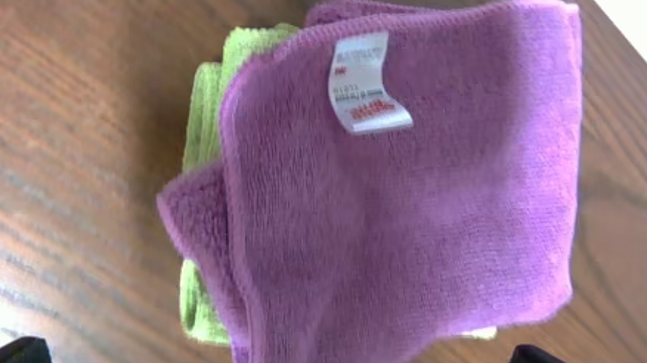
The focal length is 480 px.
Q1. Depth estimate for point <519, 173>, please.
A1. 7.3 inches

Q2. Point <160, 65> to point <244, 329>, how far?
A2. 4.4 inches

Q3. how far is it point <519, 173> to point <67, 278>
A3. 7.0 inches

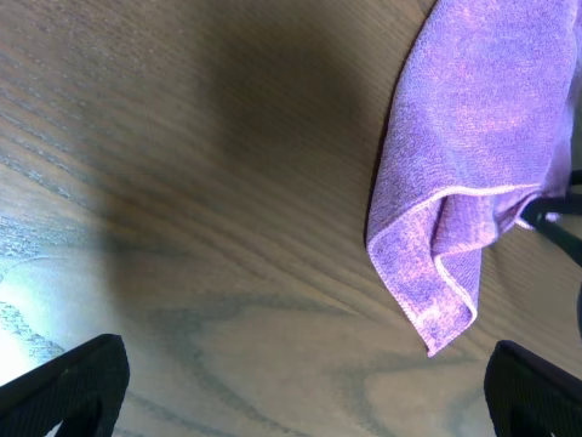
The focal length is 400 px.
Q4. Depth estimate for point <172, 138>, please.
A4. 7.2 inches

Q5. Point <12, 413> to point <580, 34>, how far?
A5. 16.2 inches

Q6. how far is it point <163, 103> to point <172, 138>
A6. 0.6 inches

